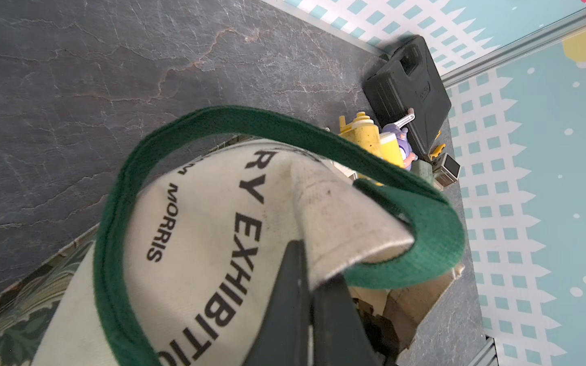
Tell me the distance from the camera to the spot at pixel 175,242. Use centimeters.
12.7 cm from the camera.

Find which of the spot at pixel 267,211 and the spot at pixel 470,210 lies farther from the camera.
I'd go with the spot at pixel 470,210.

depth from camera for the spot at pixel 252,191
Use centimeters.
I'd estimate 12.1 cm.

Between the spot at pixel 316,2 and the spot at pixel 54,105, which is nearer the lens?
That's the spot at pixel 54,105.

Give me the range from the camera to the spot at pixel 37,133. Use centimeters.
It's roughly 25.7 cm from the lens.

Judging from the image, how far is the spot at pixel 54,105 from the spot at pixel 470,210 in centimeters?
Roughly 96.6 cm.

